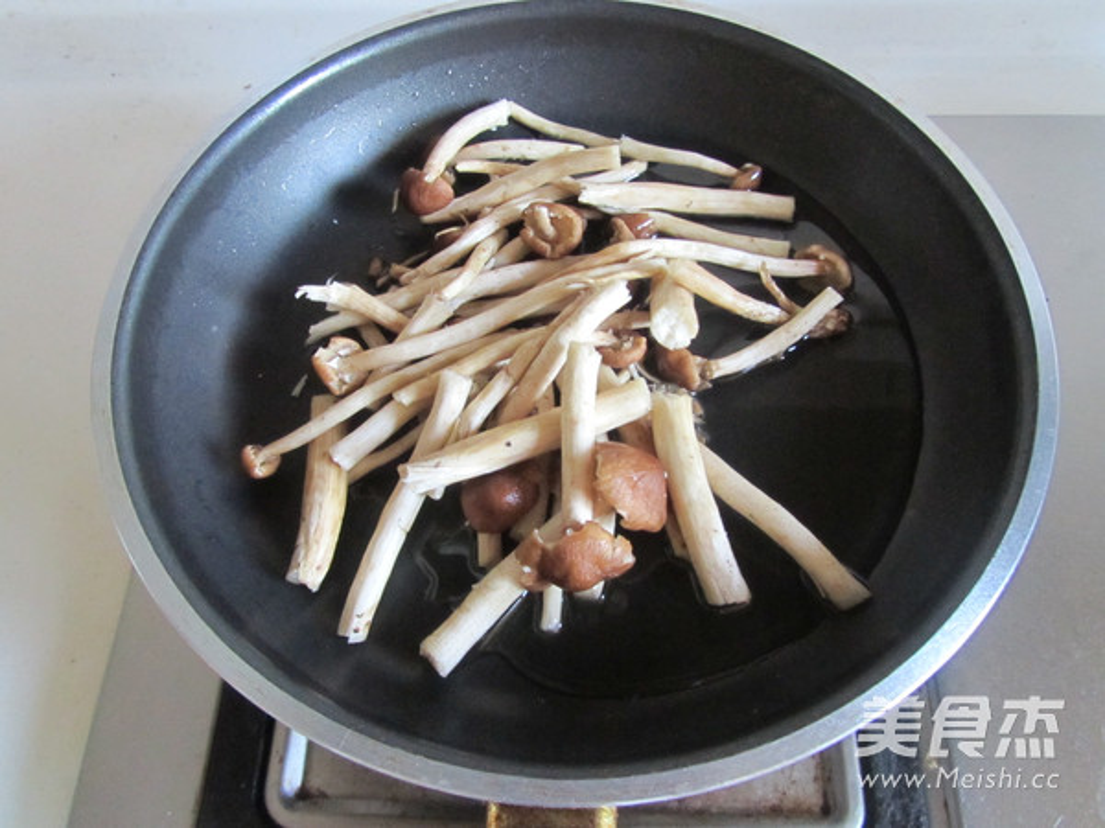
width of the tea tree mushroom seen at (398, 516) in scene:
0.4 in
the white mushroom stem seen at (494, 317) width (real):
0.3 in
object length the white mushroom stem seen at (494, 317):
4.0 in
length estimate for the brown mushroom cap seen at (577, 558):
1.2 in
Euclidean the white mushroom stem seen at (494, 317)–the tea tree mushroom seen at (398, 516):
2.9 in
